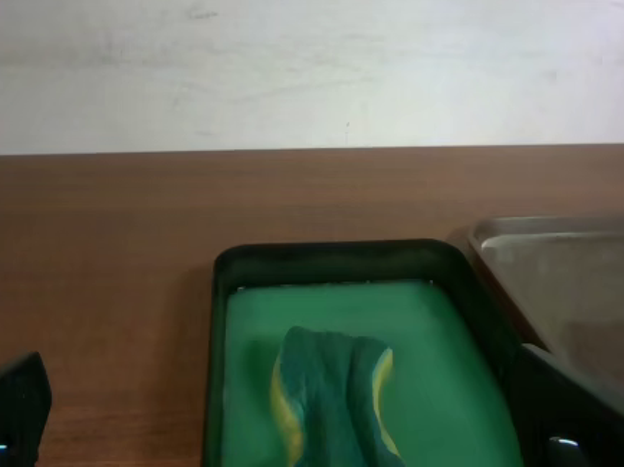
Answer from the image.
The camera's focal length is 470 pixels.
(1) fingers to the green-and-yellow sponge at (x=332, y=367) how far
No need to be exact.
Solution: Roughly 0.19 m
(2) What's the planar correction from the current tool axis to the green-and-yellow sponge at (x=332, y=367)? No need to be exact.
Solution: Right: 0.03 m / down: 0.13 m
